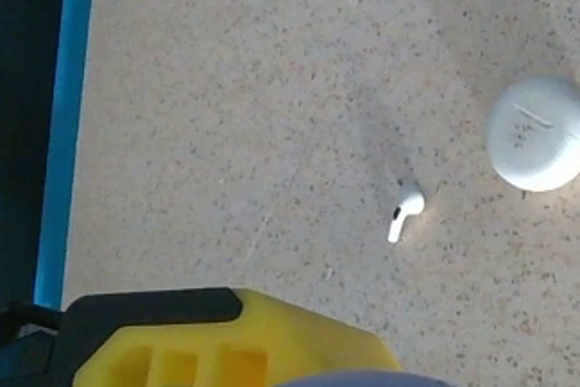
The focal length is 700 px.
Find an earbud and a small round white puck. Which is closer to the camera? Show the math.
Earbud: pixel (410, 201), depth ≈ 35.0 cm
Small round white puck: pixel (543, 124), depth ≈ 29.2 cm
Compare the depths: 29.2 < 35.0
Answer: small round white puck
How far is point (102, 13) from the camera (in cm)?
62.4
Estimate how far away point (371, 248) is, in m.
0.377
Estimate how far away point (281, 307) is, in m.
0.120
